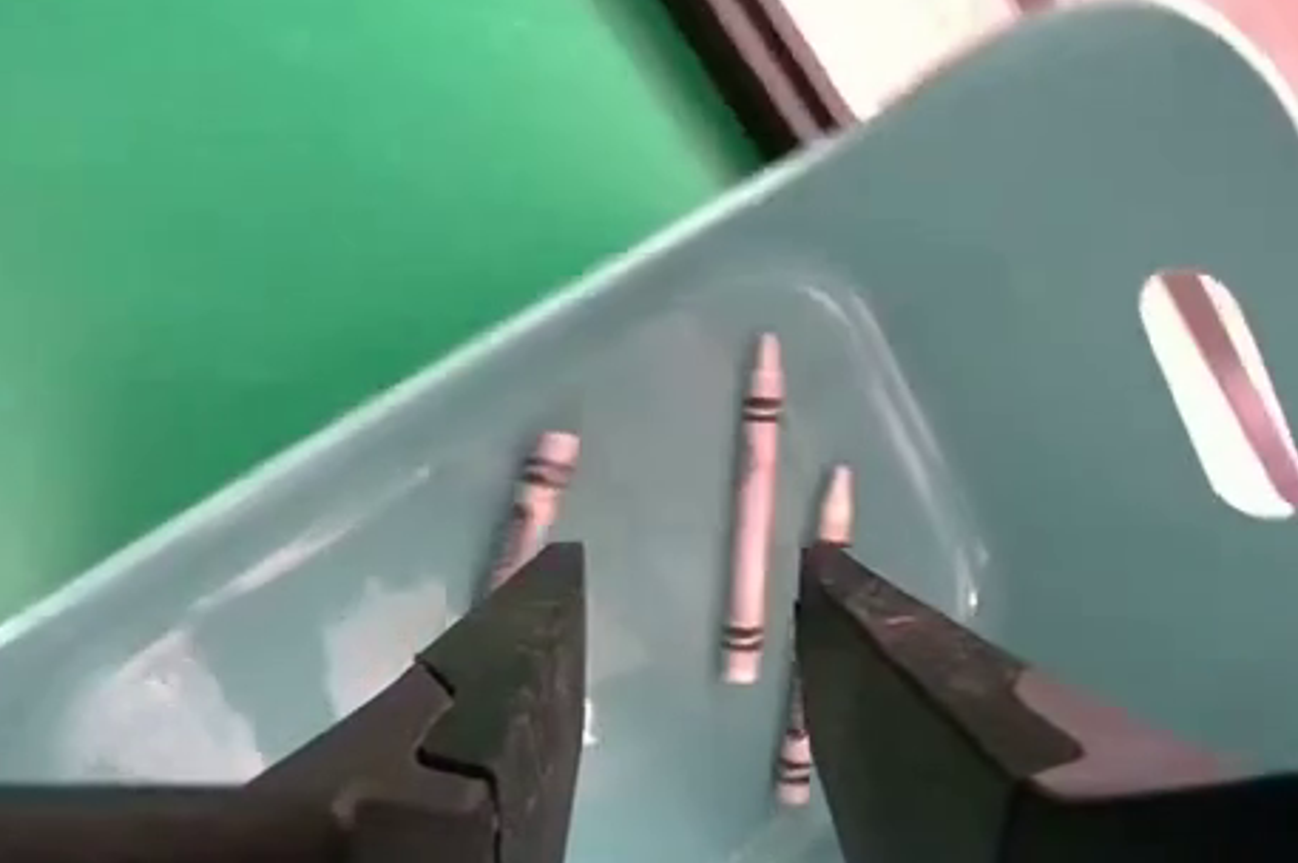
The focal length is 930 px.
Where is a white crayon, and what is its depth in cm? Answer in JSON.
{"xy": [745, 634], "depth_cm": 24.7}
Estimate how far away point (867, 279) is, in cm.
24.9
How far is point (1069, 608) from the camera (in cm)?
25.1
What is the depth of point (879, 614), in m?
0.086
